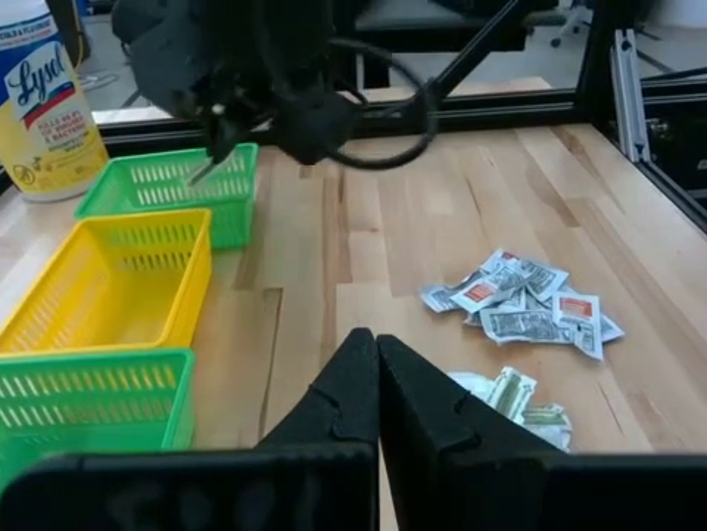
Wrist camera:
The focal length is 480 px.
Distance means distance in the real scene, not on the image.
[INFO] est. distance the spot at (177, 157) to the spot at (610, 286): 16.2 inches
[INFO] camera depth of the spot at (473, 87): 27.3 inches
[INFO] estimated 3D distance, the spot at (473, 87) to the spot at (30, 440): 26.1 inches
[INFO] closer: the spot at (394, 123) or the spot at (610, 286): The spot at (610, 286)
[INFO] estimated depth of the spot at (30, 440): 11.3 inches
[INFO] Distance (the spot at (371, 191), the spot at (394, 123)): 5.5 inches
